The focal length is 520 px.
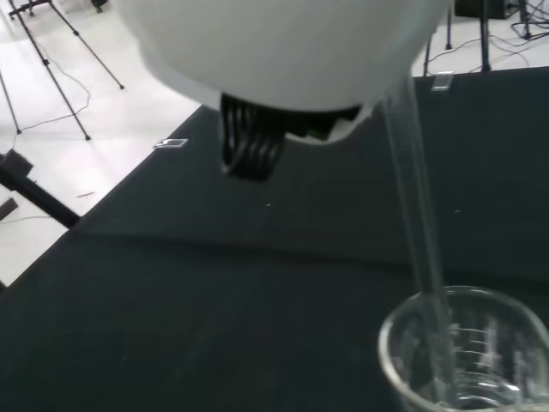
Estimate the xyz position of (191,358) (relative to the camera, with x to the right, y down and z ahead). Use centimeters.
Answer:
(-6.3, 11.1, 38.6)

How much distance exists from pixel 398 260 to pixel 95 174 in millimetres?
2267

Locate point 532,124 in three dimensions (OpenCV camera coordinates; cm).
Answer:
(24.9, -8.1, 51.6)

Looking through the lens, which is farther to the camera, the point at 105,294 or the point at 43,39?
the point at 43,39

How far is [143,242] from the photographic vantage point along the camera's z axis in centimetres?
52.4

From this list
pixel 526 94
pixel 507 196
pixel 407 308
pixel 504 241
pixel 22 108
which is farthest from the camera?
pixel 22 108

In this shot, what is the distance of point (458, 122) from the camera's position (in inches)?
21.78

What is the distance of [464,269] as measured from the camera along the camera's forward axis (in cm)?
38.7

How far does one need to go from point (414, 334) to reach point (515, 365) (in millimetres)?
46

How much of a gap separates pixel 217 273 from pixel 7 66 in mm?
4951

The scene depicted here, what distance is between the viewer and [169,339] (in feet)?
1.335

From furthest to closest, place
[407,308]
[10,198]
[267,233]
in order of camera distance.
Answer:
[10,198]
[267,233]
[407,308]

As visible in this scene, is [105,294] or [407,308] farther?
[105,294]

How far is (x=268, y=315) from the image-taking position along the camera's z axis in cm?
40.0

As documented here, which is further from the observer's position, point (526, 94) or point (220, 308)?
point (526, 94)

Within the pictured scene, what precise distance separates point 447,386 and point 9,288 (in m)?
0.430

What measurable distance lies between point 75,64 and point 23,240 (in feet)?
7.708

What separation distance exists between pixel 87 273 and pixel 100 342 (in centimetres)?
10.2

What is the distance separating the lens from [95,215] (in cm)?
59.1

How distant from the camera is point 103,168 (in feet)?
8.173

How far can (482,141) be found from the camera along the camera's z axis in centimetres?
51.3

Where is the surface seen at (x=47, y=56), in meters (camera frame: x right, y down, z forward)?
(-1.970, -1.296, 4.543)

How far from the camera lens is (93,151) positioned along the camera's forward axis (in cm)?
268.7
